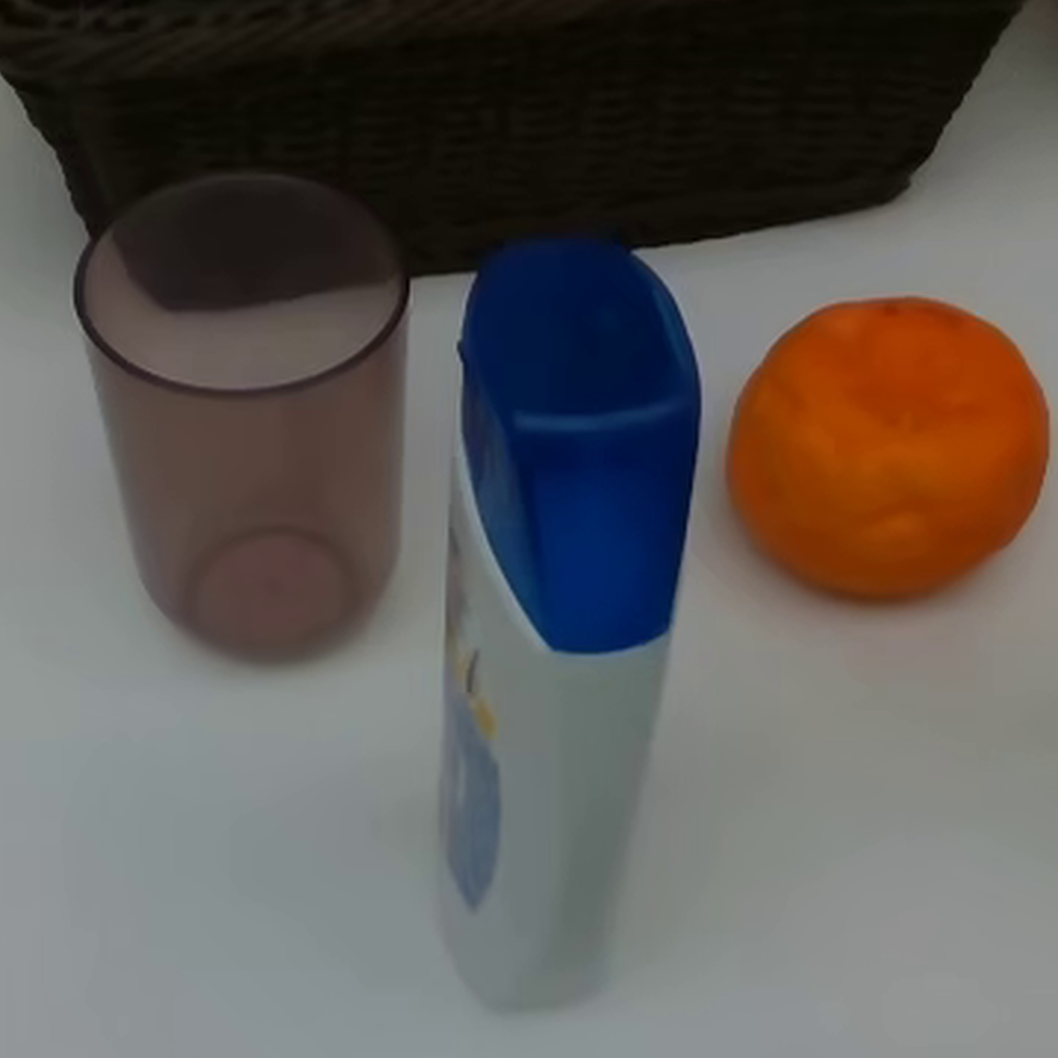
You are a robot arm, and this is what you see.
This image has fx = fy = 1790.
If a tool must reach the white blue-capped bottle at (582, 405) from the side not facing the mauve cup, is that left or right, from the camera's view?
right
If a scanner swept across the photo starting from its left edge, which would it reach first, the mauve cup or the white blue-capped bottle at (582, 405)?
the mauve cup
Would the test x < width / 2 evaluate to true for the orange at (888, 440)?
no
